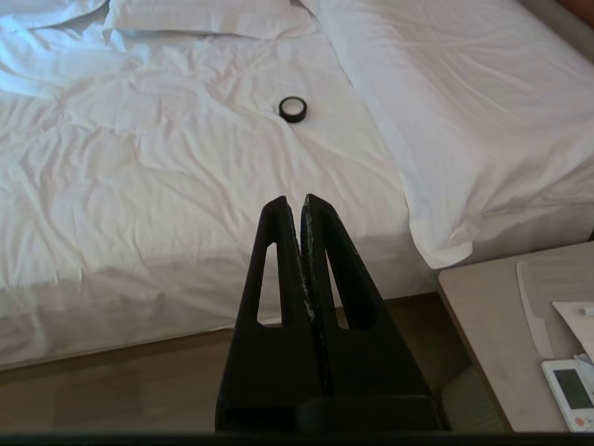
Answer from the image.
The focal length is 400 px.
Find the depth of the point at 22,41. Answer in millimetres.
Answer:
Around 887 millimetres.
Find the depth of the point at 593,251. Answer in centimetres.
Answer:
Around 75.4 centimetres.
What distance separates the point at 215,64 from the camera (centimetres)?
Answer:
Around 88.8 centimetres.
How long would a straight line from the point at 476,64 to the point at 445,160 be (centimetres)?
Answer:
Around 27.0 centimetres.
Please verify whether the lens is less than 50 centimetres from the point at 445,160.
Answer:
No.
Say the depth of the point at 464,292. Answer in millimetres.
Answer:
Around 683 millimetres.
